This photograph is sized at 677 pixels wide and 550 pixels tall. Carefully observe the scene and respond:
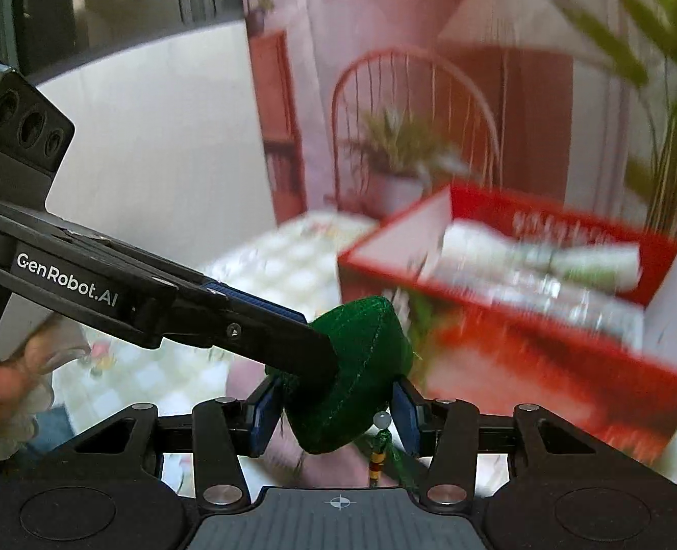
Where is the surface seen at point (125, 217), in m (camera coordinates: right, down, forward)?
(-0.692, -0.194, 1.093)

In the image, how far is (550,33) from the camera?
1.306 ft

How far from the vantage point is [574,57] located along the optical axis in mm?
396

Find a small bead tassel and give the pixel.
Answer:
(378,452)

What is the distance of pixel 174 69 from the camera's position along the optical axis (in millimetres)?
986

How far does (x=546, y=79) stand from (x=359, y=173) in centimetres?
45.7

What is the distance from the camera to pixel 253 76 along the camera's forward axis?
0.968m

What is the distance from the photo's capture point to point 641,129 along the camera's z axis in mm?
380

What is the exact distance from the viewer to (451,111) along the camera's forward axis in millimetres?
583

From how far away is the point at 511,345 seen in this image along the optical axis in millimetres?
244

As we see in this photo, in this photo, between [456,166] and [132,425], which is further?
[456,166]

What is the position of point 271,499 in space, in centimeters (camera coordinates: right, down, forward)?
(-1.1, 3.7, 5.5)

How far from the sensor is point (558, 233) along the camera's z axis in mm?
392

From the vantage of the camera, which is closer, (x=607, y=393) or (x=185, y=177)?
(x=607, y=393)

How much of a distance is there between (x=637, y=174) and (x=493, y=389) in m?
0.423

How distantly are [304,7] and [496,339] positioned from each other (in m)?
0.825

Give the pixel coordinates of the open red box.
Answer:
(675, 294)

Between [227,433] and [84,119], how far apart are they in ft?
4.155

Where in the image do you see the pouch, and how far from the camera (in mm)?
(354, 376), 124 mm

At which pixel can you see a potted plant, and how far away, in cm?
[395,161], 72.0 cm

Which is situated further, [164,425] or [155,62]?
[155,62]
